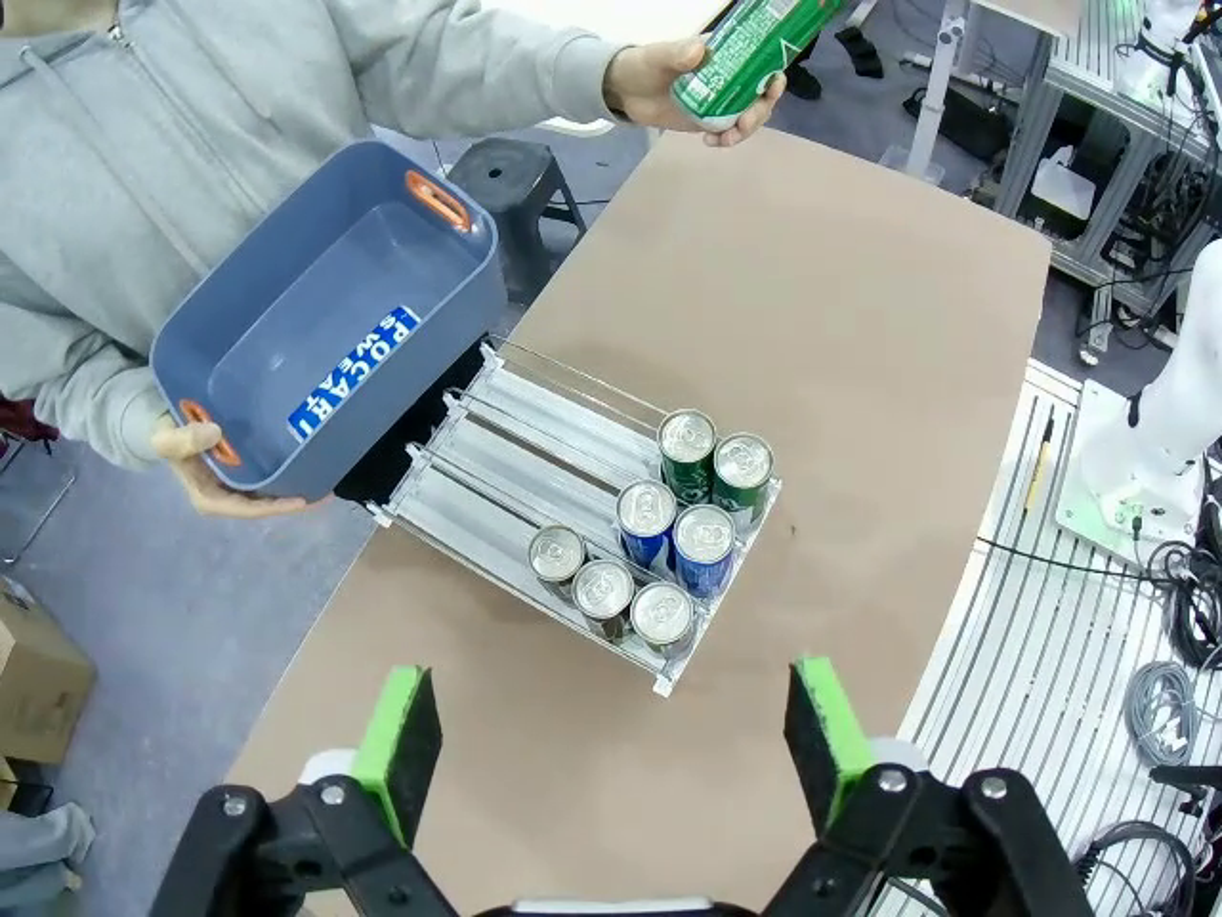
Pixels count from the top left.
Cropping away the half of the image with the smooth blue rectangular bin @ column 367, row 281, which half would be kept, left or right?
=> right
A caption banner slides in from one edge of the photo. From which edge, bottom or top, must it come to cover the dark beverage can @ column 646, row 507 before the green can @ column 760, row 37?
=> bottom
